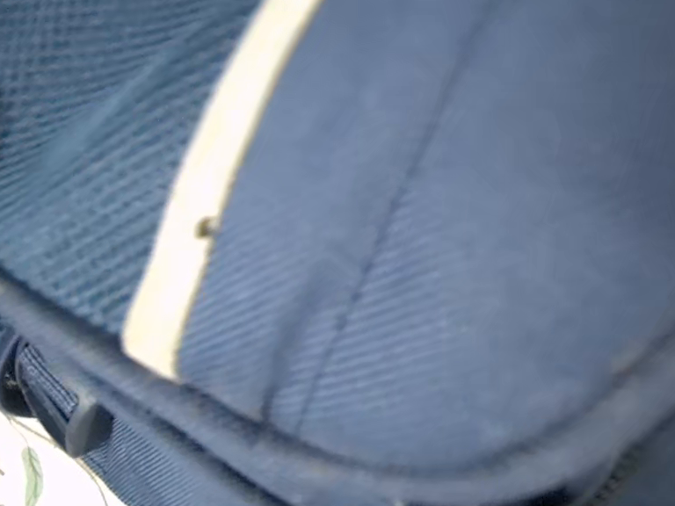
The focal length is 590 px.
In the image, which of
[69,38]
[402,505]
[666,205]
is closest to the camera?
[666,205]

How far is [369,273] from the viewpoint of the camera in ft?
0.244

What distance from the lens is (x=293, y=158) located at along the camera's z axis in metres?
0.079

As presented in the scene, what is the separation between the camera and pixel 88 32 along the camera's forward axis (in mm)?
102

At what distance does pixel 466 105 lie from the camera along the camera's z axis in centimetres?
6.7

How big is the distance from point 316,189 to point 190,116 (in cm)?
2.3

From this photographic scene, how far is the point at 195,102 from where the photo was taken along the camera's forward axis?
87 mm

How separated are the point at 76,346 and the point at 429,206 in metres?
0.059

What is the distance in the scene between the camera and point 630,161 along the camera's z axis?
60mm

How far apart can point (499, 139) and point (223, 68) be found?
0.134 ft

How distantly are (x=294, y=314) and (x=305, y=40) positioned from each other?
0.034m

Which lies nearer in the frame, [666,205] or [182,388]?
[666,205]

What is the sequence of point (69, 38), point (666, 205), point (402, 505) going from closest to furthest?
point (666, 205) < point (402, 505) < point (69, 38)

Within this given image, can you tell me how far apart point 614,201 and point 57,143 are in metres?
0.083

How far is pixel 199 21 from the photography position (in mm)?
92

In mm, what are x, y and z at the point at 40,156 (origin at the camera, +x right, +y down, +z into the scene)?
(-44, -14, 102)

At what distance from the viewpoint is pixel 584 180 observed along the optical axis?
0.062 meters

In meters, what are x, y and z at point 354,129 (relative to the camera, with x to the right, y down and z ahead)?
(0.003, -0.014, 0.074)

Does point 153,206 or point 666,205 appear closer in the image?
point 666,205

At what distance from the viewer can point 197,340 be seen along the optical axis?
0.289 ft

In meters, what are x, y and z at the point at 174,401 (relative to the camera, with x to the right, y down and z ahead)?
(-0.022, 0.020, 0.090)

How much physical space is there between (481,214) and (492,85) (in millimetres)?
14

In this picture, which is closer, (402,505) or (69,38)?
(402,505)
